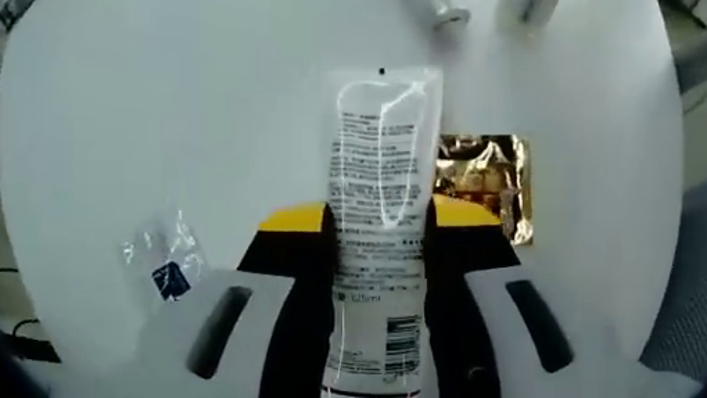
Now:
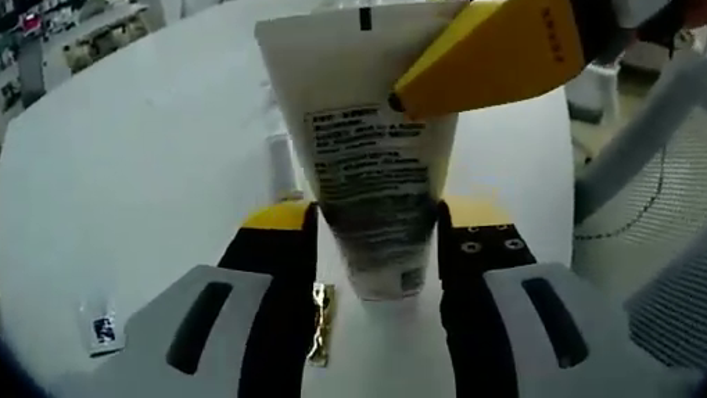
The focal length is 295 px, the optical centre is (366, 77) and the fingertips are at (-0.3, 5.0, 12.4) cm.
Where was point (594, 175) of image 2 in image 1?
[696, 54]
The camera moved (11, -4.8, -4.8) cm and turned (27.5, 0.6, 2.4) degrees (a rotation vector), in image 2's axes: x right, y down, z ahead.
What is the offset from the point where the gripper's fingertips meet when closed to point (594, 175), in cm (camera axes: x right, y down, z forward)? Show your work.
Same point in image 1: (696, 54)
Lens distortion: too large to triangulate
Depth by eye ≈ 19.8 cm
Right of the camera ≈ 20.8 cm
Down from the camera ≈ 9.0 cm
From the fingertips = (right, down, depth) - fingertips = (20.8, 9.0, 19.8) - (-0.3, 5.0, 12.4) = (21.1, 4.0, 7.4) cm
Between the fingers? no
